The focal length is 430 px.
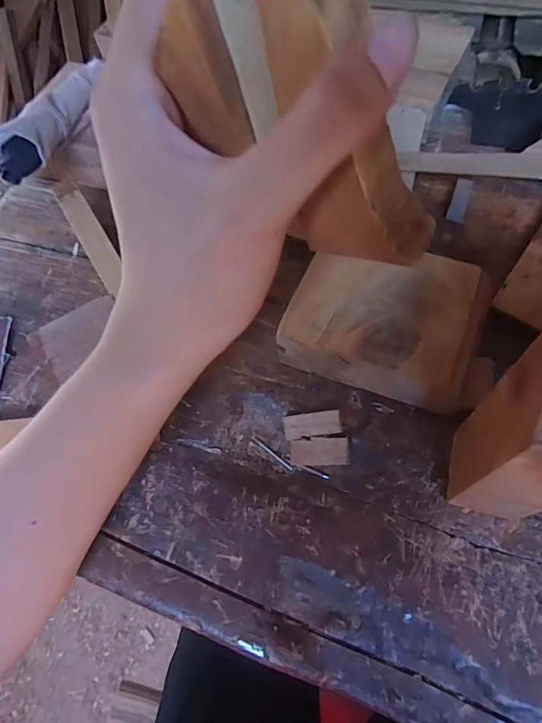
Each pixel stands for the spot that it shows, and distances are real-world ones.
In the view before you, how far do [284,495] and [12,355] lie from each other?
0.202 m

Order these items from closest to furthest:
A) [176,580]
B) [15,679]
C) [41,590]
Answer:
[41,590], [176,580], [15,679]

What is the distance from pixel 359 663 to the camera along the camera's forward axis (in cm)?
20.9

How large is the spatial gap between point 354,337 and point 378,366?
0.79 inches

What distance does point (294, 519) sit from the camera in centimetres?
22.9

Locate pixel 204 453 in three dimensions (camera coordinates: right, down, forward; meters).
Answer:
(-0.039, 0.054, 0.251)

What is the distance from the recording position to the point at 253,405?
0.264m

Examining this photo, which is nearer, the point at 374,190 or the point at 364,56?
the point at 364,56

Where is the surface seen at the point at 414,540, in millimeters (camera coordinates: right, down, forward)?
(75, 93, 221)

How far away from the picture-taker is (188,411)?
26.0 centimetres

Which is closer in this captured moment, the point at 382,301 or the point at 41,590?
the point at 41,590

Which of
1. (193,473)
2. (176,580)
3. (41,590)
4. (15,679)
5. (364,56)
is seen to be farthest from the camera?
(15,679)

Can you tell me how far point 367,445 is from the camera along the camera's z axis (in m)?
0.245

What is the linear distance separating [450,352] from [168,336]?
0.492 feet

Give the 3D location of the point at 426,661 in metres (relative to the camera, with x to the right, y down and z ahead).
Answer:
(0.075, 0.144, 0.205)

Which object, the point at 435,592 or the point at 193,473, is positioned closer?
the point at 435,592

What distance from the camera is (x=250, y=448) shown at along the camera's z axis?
257 mm

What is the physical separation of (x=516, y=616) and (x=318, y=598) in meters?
0.094

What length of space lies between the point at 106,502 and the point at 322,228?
0.156 metres

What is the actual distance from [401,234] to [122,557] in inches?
8.25

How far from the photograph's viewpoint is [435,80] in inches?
13.57

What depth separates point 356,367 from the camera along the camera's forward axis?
9.21 inches

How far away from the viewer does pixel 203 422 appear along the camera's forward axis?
0.257 m
